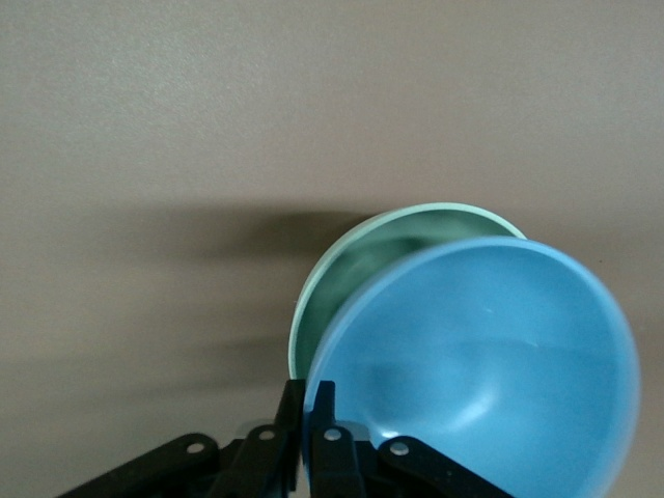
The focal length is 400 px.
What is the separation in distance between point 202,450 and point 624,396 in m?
0.251

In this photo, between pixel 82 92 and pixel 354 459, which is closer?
pixel 354 459

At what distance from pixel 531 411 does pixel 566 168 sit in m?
0.145

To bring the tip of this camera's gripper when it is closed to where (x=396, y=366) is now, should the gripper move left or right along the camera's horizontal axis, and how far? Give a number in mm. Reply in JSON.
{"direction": "right", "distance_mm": 39}

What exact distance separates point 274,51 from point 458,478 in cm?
18.6

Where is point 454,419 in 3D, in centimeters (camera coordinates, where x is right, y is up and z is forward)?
(5.9, -8.2, 19.7)

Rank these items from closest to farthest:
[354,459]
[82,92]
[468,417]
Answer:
[354,459], [82,92], [468,417]

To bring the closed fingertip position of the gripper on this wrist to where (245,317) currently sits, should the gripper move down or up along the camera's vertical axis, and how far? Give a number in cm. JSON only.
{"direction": "up", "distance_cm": 2.7}

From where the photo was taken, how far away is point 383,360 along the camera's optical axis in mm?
184

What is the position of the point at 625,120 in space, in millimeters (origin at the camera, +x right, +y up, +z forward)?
(176, 81, 242)

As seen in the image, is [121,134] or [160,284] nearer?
[121,134]

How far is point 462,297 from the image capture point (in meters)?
0.183

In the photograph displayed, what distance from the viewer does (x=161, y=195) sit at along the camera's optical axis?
0.194 meters

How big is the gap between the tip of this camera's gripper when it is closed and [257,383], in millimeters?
77

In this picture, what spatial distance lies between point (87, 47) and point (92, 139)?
38mm

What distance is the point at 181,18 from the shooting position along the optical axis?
0.177 meters

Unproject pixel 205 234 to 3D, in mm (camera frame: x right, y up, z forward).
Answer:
(-66, 9, 204)

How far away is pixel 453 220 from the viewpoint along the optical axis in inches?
8.20

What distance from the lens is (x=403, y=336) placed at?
184mm

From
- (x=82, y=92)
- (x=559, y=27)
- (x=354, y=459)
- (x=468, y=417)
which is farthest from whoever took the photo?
(x=559, y=27)

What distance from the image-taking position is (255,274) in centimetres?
21.5

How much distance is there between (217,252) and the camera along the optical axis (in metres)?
0.208

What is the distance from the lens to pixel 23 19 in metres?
0.165

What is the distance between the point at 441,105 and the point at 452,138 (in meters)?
0.019

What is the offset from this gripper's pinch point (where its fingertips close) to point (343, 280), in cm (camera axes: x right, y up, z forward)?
(1.5, 4.9, 3.4)

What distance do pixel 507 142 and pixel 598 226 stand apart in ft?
0.295
